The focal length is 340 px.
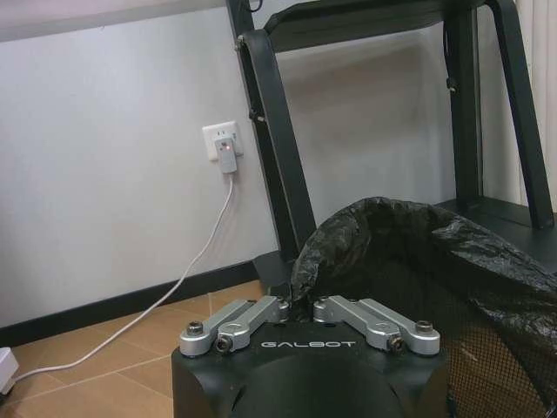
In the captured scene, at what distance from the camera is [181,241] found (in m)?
0.90

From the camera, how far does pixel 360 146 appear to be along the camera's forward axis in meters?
0.94

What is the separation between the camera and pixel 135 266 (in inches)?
35.14

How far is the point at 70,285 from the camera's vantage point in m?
0.87

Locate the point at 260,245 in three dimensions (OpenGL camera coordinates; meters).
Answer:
(-0.053, -0.085, -0.948)

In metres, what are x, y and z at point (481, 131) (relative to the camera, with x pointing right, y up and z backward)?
(0.565, 0.233, -0.951)

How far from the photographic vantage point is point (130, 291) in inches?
35.59

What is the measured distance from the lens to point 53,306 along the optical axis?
874 mm

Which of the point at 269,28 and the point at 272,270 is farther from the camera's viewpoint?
the point at 272,270

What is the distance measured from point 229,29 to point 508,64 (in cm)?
61.1

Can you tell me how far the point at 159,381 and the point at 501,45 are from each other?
957mm

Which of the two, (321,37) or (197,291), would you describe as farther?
(197,291)

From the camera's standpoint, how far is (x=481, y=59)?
89.3cm

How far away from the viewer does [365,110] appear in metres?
0.92

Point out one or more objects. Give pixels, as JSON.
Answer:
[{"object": "bin", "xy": [418, 261]}, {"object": "white cable", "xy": [187, 270]}]

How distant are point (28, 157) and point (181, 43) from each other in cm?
43.9

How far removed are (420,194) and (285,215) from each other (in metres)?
0.46

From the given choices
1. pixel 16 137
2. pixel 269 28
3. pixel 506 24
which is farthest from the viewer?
pixel 16 137
